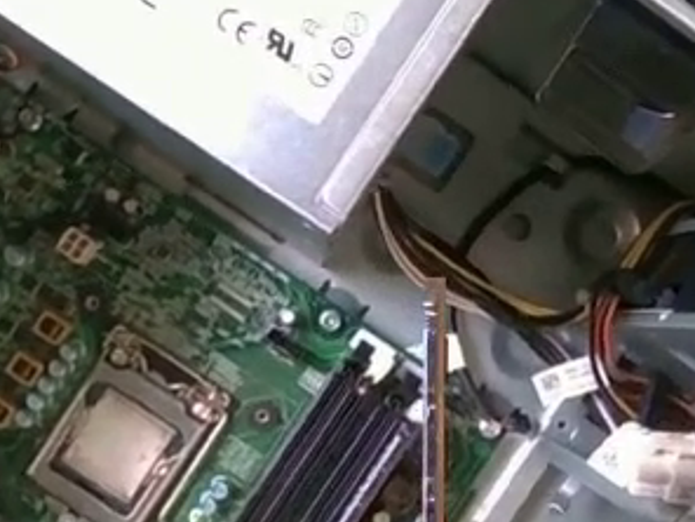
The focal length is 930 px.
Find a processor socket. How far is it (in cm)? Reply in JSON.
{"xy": [132, 436], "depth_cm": 34.0}
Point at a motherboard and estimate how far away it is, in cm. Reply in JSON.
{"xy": [85, 466], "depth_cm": 34.1}
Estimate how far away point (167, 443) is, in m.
0.341
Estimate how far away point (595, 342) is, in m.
0.320
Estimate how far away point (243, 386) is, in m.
0.347
